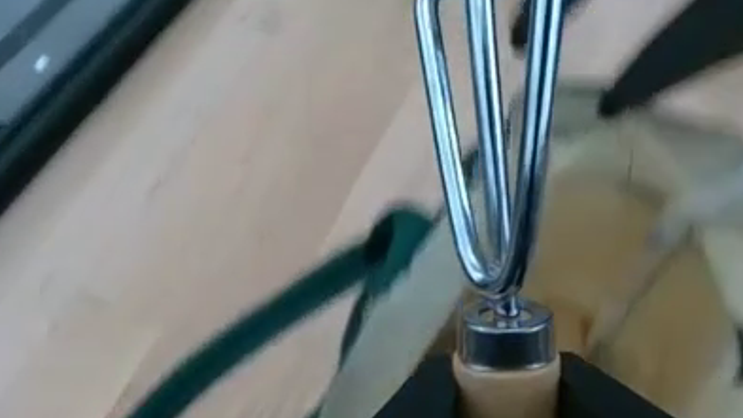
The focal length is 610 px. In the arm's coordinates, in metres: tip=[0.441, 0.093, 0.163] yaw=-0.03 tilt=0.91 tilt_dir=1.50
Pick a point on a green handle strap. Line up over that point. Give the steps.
Green handle strap: pixel (377, 260)
Going straight down, the gripper lands at: (494, 375)
Gap right in the image ~ -0.024 m
Gap up in the image ~ 0.043 m
Image right, in the arm's axes = (cos(yaw), sin(yaw)) = (cos(-0.03), sin(-0.03)) = (1.000, -0.030)
Image up, in the arm's axes = (-sin(yaw), cos(yaw)) = (0.030, 1.000)
Move = gap right * image right + gap up * image up = -0.024 * (1.000, -0.030) + 0.043 * (0.030, 1.000) = (-0.023, 0.044) m
Goal = tip + move = (0.441, 0.093) + (-0.023, 0.044) = (0.418, 0.137) m
Distance to move = sqrt((-0.023)**2 + 0.044**2) = 0.050 m
Lined up to begin with (within 0.02 m)? 0.050 >= 0.02, so no
